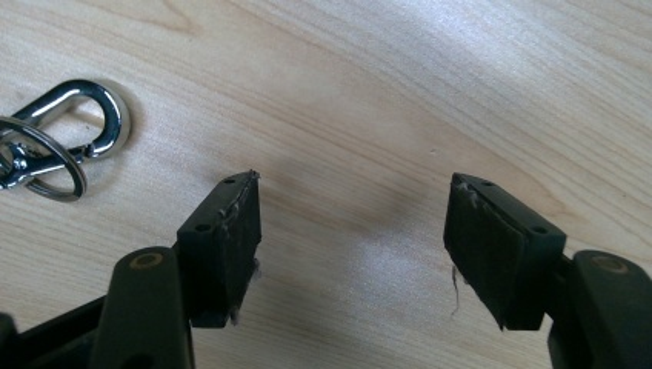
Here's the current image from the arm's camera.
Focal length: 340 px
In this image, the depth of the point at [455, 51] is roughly 106 mm.
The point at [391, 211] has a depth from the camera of 118 mm.
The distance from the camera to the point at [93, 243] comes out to 114 mm.
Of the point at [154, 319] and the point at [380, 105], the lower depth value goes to the point at [154, 319].
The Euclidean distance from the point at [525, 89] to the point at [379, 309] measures 94 mm.
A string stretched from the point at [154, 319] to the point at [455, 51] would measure 108 mm.
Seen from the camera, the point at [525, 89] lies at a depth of 111 mm.
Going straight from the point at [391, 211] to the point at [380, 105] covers 37 mm.
